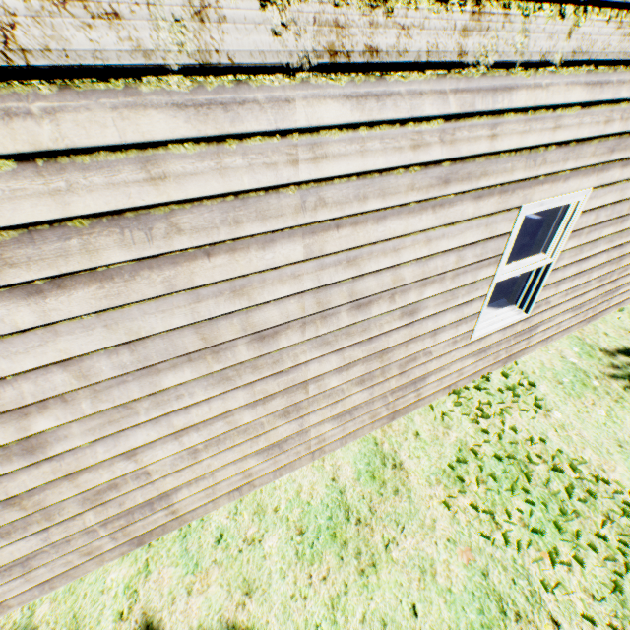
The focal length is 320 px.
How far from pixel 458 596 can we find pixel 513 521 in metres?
0.92

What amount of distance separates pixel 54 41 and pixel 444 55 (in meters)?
1.78

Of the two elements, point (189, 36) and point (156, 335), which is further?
point (156, 335)

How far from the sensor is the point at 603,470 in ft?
11.4

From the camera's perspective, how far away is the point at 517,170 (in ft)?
8.14

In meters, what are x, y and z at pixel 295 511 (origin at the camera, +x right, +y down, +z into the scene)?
(-0.19, 1.99, 3.20)

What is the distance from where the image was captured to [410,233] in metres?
2.33

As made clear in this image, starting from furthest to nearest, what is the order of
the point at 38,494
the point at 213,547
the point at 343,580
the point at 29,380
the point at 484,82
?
the point at 213,547, the point at 343,580, the point at 38,494, the point at 484,82, the point at 29,380

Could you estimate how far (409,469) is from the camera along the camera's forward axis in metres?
3.51

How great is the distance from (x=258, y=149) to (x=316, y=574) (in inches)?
133

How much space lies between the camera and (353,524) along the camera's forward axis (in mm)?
3096

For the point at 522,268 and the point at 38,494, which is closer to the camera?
the point at 38,494

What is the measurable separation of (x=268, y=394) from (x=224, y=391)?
39cm

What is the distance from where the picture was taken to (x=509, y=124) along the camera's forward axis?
219 cm

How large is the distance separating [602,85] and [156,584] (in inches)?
215

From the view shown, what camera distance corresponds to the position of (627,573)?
2.74 meters

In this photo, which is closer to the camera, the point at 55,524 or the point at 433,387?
the point at 55,524

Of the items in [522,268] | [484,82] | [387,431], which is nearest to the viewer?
[484,82]

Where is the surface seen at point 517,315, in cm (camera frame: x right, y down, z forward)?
(257, 1, 400)

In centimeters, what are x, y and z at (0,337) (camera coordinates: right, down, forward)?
(-148, 10, 149)

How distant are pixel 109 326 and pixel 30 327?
322 mm

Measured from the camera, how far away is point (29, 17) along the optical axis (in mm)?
1022

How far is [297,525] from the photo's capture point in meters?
3.10
